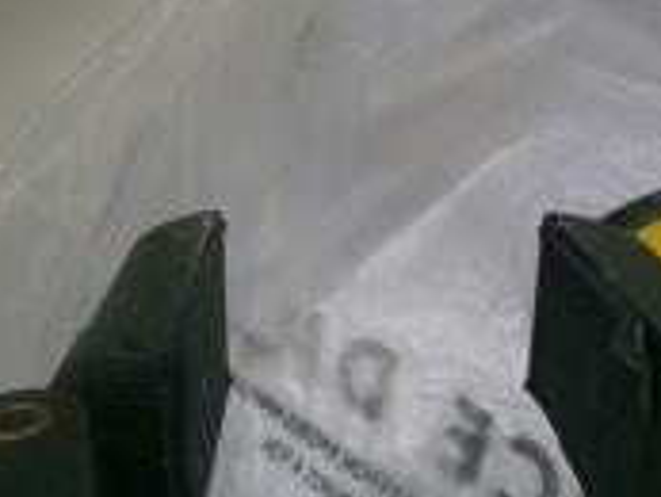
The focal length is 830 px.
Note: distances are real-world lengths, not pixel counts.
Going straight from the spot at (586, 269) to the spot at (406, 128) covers 3.4 inches.
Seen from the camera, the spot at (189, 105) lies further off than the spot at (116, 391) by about 2.9 inches.
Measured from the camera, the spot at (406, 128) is 6.9 inches away.
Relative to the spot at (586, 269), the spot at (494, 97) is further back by 3.4 inches.
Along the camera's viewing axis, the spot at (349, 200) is 7.0 inches out.
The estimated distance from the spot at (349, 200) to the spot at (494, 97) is 1.6 inches.
